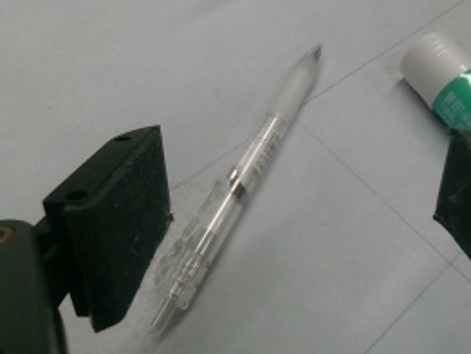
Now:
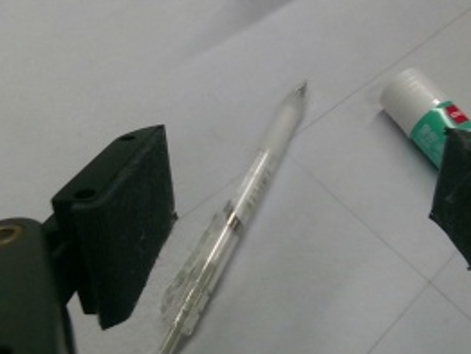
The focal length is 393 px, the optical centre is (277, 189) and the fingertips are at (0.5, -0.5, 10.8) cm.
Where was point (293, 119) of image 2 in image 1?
[305, 84]
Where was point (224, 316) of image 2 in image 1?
[224, 291]
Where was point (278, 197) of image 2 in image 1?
[287, 165]
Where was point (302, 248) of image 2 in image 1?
[311, 220]
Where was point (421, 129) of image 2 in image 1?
[445, 97]
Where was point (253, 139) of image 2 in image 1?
[261, 104]
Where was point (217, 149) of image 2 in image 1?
[222, 112]
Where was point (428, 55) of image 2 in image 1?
[453, 22]
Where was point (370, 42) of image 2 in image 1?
[391, 7]
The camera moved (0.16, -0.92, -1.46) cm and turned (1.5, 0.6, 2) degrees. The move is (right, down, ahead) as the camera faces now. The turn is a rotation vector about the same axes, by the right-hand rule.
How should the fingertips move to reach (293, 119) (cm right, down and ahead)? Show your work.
In image 1: (305, 84)
Lens distortion: small
Without the rotation = (305, 84) rotated by (-1.5, -0.6, -2) degrees = (297, 94)
Parallax in y = 94 - 119 = -25 px
Pixels from centre = 94 - 189 = -95 px
Depth = (focal length · move down - pixels from centre · move ahead) / parallax = (393 · (-0.92) - (-95) · (-1.46)) / (-25) = (-361.56 - 138.7) / (-25) = -500.26 / (-25) = 20.0 cm
Right of the camera = (x - centre x) · depth / focal length = (293 - 277) · 20.0 / 393 = 0.8 cm
Down from the camera = (y - centre y) · depth / focal length = (119 - 189) · 20.0 / 393 = -3.6 cm
From the fingertips = (right, down, depth) - fingertips = (0.8, -3.6, 20.0) - (0.5, -0.5, 10.8) = (0.3, -3.1, 9.2) cm
Is that point where the fingertips would close? no
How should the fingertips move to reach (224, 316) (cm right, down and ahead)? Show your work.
In image 1: (224, 291)
Lens distortion: small
Without the rotation = (224, 291) rotated by (-1.5, -0.6, -2) degrees = (223, 304)
Parallax in y = 304 - 316 = -12 px
Pixels from centre = 304 - 189 = 115 px
Depth = (focal length · move down - pixels from centre · move ahead) / parallax = (393 · (-0.92) - 115 · (-1.46)) / (-12) = (-361.56 - (-167.9)) / (-12) = -193.66 / (-12) = 16.1 cm
Right of the camera = (x - centre x) · depth / focal length = (224 - 277) · 16.1 / 393 = -2.2 cm
Down from the camera = (y - centre y) · depth / focal length = (316 - 189) · 16.1 / 393 = 5.2 cm
From the fingertips = (right, down, depth) - fingertips = (-2.2, 5.2, 16.1) - (0.5, -0.5, 10.8) = (-2.7, 5.7, 5.3) cm
Is that point where the fingertips would close? no
